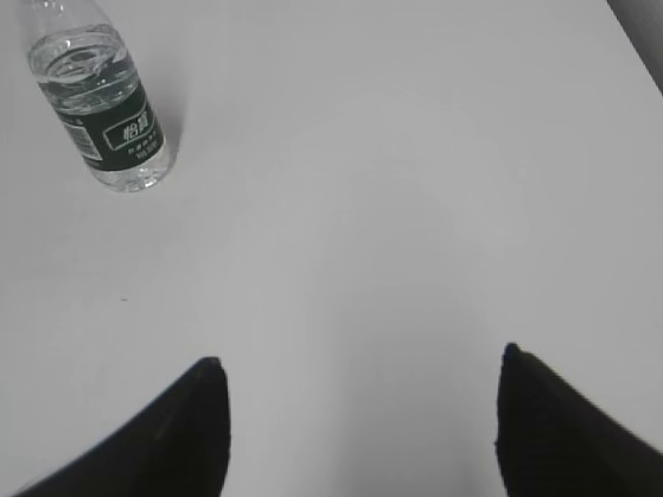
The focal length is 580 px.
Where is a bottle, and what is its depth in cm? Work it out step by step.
Location: (83, 68)
Edge pixels: (55, 108), (134, 66)
Span in the image = sqrt((134 - 55)^2 + (108 - 66)^2) = 89 px
True span ≈ 5.7 cm
Distance = focal length * true span / span in the image = 580 * 5.7 / 89 = 37.1 cm
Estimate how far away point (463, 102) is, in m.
0.50
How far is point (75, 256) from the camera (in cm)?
41.3
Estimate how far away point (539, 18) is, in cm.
57.0
